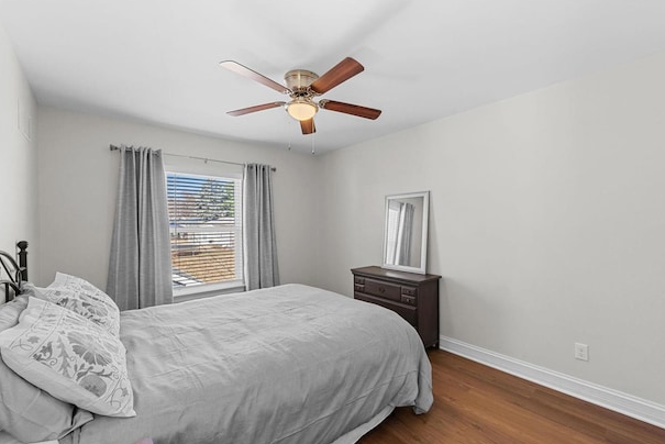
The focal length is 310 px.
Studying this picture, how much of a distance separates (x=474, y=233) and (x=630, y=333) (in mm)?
1287

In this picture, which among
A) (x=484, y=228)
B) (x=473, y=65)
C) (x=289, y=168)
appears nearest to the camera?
(x=473, y=65)

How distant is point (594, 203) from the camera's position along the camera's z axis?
225cm

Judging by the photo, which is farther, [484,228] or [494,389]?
[484,228]

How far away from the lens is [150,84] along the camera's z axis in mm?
2435

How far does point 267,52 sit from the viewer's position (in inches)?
78.3

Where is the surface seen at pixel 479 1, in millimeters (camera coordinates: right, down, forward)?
(735, -1096, 1557)

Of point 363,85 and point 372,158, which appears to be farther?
point 372,158

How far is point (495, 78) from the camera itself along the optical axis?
2.35m

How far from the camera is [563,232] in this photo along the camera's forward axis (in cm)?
240

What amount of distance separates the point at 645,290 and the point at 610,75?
4.93 feet

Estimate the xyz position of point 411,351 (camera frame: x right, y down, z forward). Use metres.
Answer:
(0.53, 0.87, 2.07)

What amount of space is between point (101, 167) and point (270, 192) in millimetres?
1839

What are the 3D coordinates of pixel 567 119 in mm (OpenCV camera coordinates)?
(1811, -789, 2381)

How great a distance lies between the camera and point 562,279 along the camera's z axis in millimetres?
2408

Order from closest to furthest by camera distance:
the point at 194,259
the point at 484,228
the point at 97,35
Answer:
the point at 97,35, the point at 484,228, the point at 194,259

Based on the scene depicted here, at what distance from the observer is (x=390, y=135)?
3770 millimetres

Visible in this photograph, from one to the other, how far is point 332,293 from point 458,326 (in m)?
1.36

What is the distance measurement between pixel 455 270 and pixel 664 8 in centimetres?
225

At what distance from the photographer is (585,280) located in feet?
7.53

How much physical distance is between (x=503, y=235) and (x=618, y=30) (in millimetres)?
1572

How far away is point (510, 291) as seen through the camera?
2.71 m

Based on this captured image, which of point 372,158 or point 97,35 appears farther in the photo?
point 372,158
